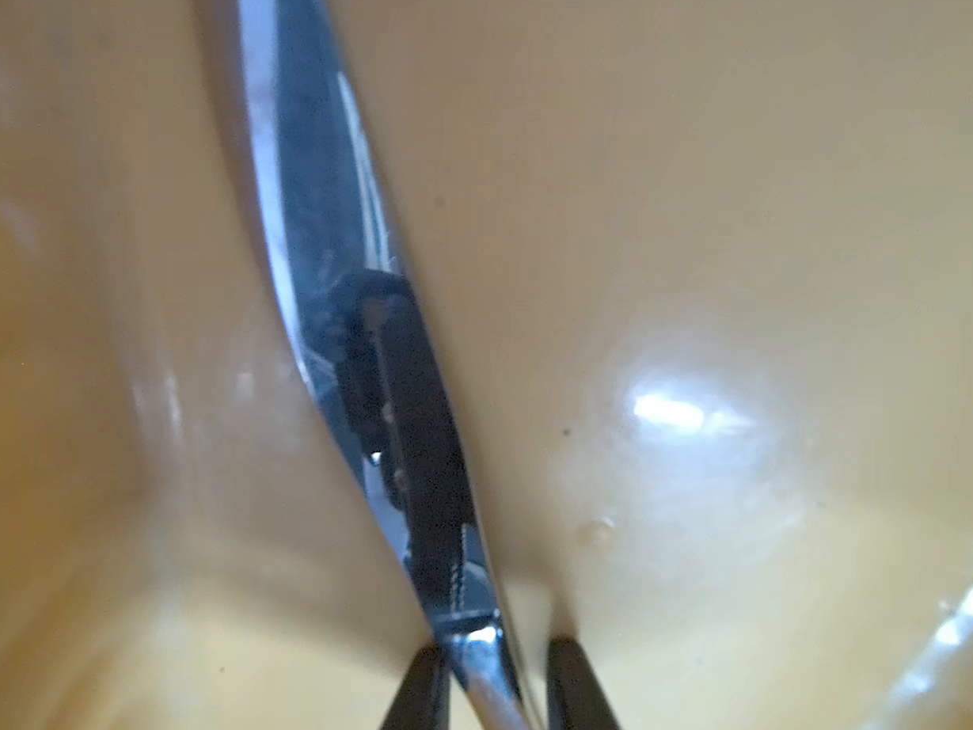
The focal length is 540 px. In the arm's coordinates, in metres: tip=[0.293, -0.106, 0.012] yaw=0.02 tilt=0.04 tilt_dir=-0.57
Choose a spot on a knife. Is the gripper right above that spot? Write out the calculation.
Knife: at (309, 153)
Going straight down, the gripper lands at: (480, 682)
Error right in the picture ~ -0.017 m
Error up in the picture ~ 0.081 m
Picture right, in the arm's axes = (cos(yaw), sin(yaw)) = (cos(0.02), sin(0.02)) = (1.000, 0.020)
Picture up, in the arm's axes = (-sin(yaw), cos(yaw)) = (-0.020, 1.000)
Move = error right * picture right + error up * picture up = -0.017 * (1.000, 0.020) + 0.081 * (-0.020, 1.000) = (-0.019, 0.081) m
New position = tip + move = (0.293, -0.106) + (-0.019, 0.081) = (0.274, -0.025) m
Length of the move = sqrt((-0.019)**2 + 0.081**2) = 0.083 m
Lined up (within 0.02 m)? 0.083 >= 0.02, so no
